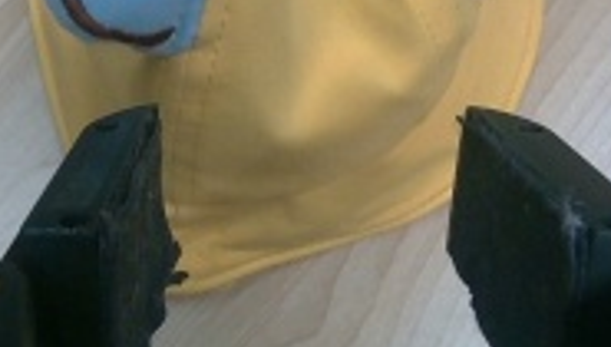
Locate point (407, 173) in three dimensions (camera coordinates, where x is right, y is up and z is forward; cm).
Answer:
(3.2, 0.0, 23.0)

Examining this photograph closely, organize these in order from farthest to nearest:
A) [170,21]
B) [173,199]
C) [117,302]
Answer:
1. [173,199]
2. [170,21]
3. [117,302]

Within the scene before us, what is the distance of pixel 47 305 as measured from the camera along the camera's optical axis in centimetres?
7.6

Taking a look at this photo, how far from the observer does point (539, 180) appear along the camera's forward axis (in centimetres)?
8.6

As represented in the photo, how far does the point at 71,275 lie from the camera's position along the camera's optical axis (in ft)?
0.25

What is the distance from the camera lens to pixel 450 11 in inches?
7.28

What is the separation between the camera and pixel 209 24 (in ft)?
0.51

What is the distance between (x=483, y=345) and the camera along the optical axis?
0.24 meters

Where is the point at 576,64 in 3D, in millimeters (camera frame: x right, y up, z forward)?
(94, 39, 258)

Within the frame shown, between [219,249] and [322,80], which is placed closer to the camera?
[322,80]

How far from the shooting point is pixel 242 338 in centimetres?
24.1

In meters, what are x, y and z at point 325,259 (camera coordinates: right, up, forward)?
(0.006, -0.029, 0.246)

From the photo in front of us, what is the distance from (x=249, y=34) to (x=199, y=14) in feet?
0.04

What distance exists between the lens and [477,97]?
0.790ft

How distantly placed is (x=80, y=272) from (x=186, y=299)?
0.17 meters

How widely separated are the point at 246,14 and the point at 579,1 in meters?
0.15

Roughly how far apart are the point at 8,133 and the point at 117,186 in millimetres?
191

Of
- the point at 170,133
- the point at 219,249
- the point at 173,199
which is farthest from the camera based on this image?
the point at 219,249

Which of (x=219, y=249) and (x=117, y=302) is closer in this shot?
(x=117, y=302)

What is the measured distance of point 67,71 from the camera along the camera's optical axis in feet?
0.81

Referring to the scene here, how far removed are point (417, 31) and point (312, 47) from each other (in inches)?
1.07

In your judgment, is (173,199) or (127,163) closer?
(127,163)

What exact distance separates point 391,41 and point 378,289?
0.10 m
